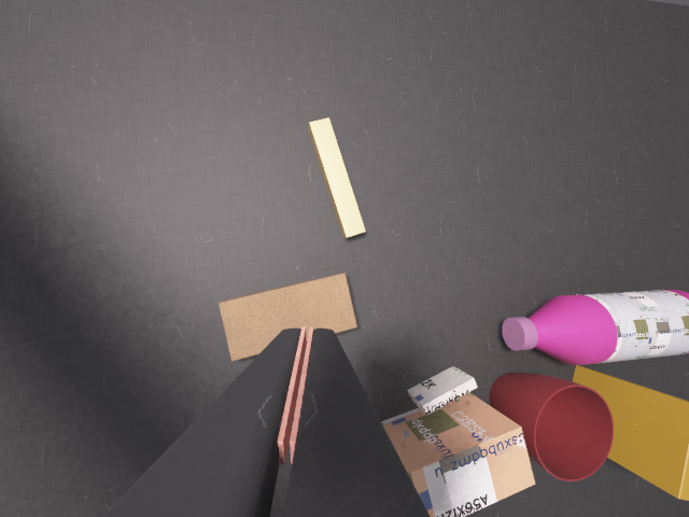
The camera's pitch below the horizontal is 79 deg.
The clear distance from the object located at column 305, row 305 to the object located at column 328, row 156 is 0.032 m.
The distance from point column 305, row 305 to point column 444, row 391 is 0.145 m.
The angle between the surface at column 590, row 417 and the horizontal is 84 deg.
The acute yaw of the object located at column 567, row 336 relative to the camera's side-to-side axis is 2 deg.
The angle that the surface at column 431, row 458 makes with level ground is 89 deg.
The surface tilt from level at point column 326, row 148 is 0 deg.
